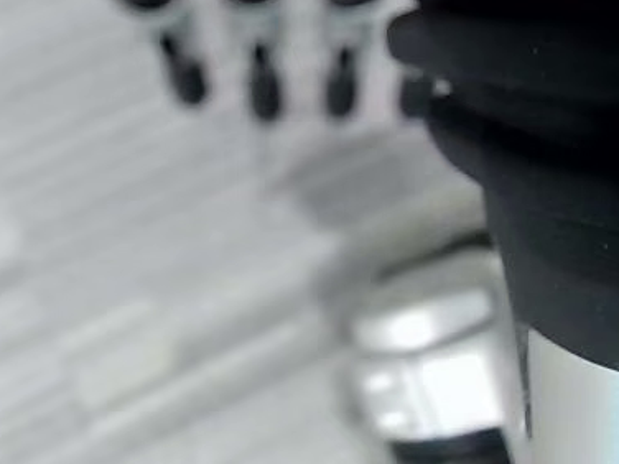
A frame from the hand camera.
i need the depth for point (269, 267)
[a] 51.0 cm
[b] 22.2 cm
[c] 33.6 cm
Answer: [a]
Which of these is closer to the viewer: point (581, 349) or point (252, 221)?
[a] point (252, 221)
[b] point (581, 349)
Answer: [b]
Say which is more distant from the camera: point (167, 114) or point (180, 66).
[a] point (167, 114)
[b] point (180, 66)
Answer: [a]
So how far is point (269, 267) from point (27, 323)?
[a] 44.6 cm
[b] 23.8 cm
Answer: [b]
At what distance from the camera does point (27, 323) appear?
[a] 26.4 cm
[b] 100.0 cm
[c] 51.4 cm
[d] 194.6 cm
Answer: [c]
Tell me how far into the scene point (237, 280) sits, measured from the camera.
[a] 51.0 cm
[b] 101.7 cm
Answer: [a]
